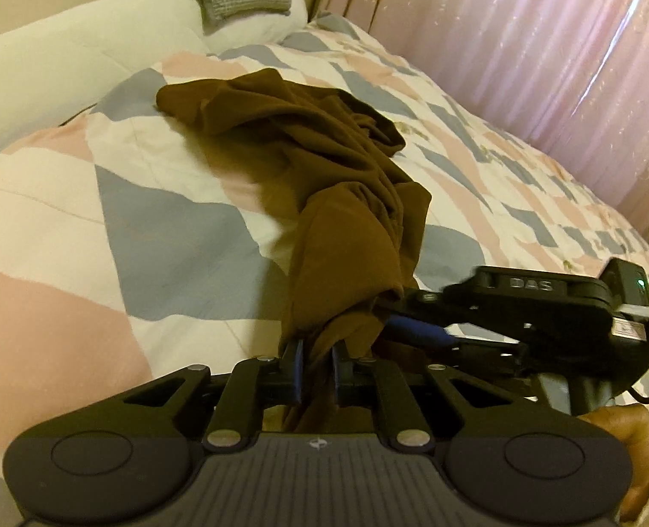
Prompt: I want to know how far pixel 151,504 is from the camera. Use millimetres. Return JSON.
Response: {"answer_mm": 36}

Prompt: closer to camera: pixel 336,318 or pixel 190,109? Return JSON.
Response: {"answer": "pixel 336,318"}

Prompt: Work out how far pixel 249,110 is from the camera's viewpoint. Use millimetres. Return JSON.
Response: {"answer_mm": 255}

